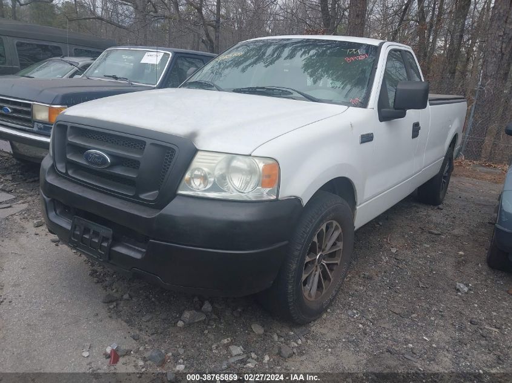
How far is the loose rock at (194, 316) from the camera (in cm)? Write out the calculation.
Opposite edges: (180, 317), (205, 317)
Physical size: about 16.4 cm
Size in pixels = 205 - 180 = 25 px
Focal length: about 420 px
Distance from the camera = focal length * physical size / size in pixels = 420 * 16.4 / 25 = 275.5 cm
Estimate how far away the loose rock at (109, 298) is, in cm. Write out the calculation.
Opposite edges: (102, 300), (117, 298)
Physical size: about 10.5 cm
Size in pixels = sqrt((117 - 102)^2 + (300 - 298)^2) = 15 px
Distance from the camera = focal length * physical size / size in pixels = 420 * 10.5 / 15 = 294.0 cm
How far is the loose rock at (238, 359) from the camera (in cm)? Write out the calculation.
Opposite edges: (227, 361), (247, 355)
Physical size: about 12.2 cm
Size in pixels = sqrt((247 - 227)^2 + (361 - 355)^2) = 21 px
Distance from the camera = focal length * physical size / size in pixels = 420 * 12.2 / 21 = 244.0 cm
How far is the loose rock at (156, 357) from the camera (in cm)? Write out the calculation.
Opposite edges: (150, 352), (164, 361)
Physical size: about 9.9 cm
Size in pixels = sqrt((164 - 150)^2 + (361 - 352)^2) = 17 px
Distance from the camera = focal length * physical size / size in pixels = 420 * 9.9 / 17 = 244.6 cm
